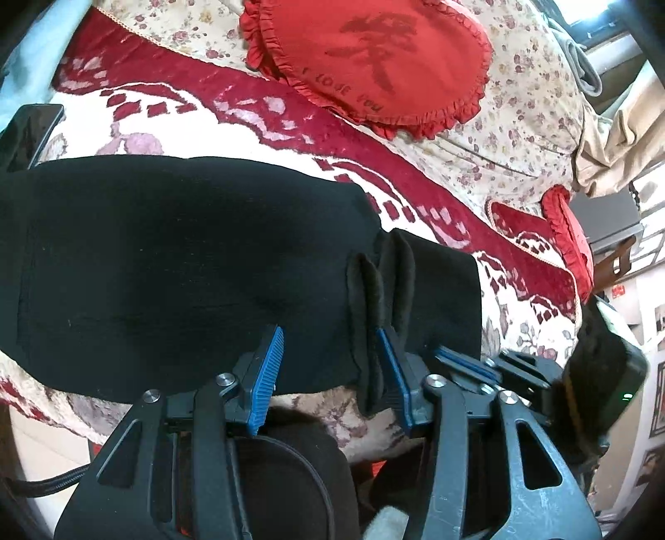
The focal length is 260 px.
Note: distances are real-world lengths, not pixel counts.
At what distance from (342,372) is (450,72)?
434 mm

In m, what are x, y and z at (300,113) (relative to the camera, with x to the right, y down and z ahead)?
(-0.031, -0.180, 0.247)

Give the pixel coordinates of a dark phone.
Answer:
(29, 133)

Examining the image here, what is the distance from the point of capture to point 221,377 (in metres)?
0.08

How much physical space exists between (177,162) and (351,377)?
18.0 cm

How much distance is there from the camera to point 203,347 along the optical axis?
12.1 centimetres

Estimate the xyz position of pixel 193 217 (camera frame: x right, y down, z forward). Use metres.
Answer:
(-0.075, -0.031, 0.127)

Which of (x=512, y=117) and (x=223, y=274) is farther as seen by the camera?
(x=512, y=117)

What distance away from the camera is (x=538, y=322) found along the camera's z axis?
0.45 meters

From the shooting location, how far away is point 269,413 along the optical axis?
15.8cm

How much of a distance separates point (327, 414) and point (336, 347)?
67 millimetres

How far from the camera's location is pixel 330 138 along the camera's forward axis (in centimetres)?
25.6

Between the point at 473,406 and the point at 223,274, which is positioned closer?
the point at 473,406

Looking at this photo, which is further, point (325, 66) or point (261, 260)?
point (325, 66)

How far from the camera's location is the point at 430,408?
0.224ft

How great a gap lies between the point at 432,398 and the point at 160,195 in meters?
0.16

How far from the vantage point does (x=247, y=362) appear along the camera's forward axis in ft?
0.29

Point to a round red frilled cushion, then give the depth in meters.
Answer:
(374, 58), 0.260 meters

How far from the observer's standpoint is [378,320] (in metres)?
0.17
